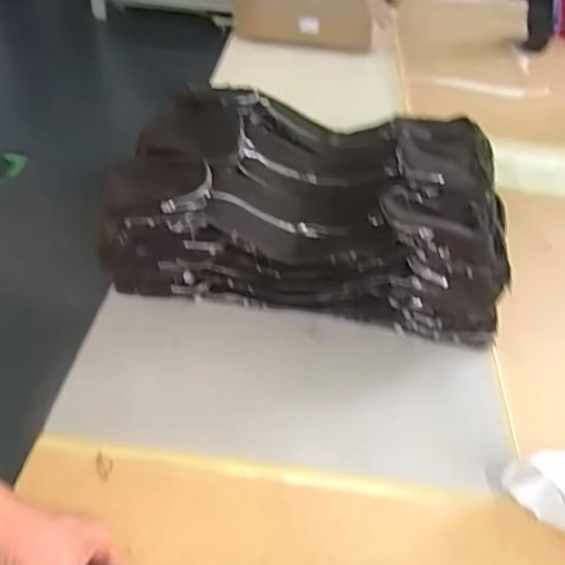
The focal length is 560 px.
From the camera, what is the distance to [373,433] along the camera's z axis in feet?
2.26

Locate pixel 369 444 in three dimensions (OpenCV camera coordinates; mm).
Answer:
(105, 195, 683)

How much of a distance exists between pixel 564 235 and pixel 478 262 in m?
0.38

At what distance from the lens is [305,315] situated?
782 mm

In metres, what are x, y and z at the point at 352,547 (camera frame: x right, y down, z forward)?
(0.070, 0.266, 0.566)

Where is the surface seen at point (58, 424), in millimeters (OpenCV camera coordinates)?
(-246, 156, 622)

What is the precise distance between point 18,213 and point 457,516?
2.13 meters

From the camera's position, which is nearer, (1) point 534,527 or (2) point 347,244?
(1) point 534,527

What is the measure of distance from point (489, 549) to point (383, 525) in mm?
105

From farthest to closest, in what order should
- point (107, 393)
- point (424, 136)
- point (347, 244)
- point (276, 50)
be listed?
point (276, 50) > point (424, 136) > point (347, 244) > point (107, 393)

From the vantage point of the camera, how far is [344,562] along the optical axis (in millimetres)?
557

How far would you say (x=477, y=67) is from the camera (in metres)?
1.40

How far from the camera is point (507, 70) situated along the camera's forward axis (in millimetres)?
1373

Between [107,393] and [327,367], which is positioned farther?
[327,367]

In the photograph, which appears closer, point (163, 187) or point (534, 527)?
point (534, 527)

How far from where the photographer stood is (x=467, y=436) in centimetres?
68.5

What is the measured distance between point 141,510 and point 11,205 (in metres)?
1.96

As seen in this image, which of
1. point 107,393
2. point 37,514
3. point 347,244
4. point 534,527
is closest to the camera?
point 37,514

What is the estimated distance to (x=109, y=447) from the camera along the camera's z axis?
0.60 m

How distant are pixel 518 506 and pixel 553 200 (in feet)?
2.11

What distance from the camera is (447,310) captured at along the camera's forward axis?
75.9 centimetres

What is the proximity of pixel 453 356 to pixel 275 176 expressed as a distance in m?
0.35

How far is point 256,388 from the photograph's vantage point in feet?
2.35
